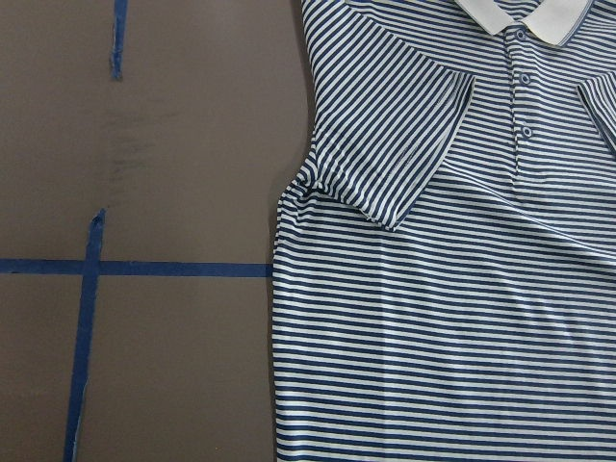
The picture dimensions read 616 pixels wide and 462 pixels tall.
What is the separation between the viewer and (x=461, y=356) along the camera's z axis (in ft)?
1.11

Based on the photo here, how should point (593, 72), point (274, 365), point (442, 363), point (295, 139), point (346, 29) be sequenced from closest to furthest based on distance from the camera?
1. point (274, 365)
2. point (442, 363)
3. point (295, 139)
4. point (346, 29)
5. point (593, 72)

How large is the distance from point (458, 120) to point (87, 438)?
14.54 inches

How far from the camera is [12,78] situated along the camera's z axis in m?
0.33

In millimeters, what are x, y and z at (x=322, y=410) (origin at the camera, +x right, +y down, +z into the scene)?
(10, 123, 310)

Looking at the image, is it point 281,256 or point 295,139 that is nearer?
point 281,256

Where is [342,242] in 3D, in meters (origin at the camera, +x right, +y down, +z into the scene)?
(0.026, 0.006, 0.343)

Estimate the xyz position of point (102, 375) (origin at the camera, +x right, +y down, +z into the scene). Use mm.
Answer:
(-135, 93, 293)

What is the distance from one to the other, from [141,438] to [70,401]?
1.99 inches

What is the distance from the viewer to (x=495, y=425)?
1.081 ft

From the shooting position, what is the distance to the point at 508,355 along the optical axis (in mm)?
344

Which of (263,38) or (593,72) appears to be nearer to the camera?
(263,38)

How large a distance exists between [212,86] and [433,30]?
21.0 cm

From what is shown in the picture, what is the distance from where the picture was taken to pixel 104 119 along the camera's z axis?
33.5 cm

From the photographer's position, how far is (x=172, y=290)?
31.4 cm

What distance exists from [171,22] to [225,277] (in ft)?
0.70

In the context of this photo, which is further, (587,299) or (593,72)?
(593,72)

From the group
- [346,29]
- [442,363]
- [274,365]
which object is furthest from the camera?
[346,29]

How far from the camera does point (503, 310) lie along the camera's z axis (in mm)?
352

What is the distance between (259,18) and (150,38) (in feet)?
0.30

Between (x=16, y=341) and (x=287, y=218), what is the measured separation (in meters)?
0.20

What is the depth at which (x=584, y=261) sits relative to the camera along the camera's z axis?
0.37 meters

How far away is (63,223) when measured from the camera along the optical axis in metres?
0.31
